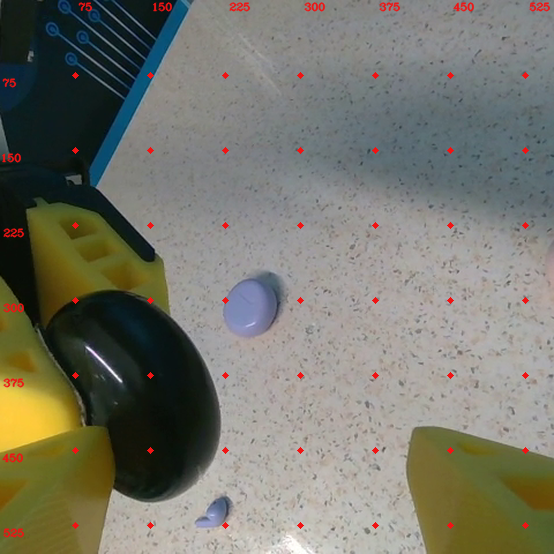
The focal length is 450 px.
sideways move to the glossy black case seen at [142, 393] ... 2.3 cm to the left
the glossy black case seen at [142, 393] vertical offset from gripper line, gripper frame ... 1.4 cm up
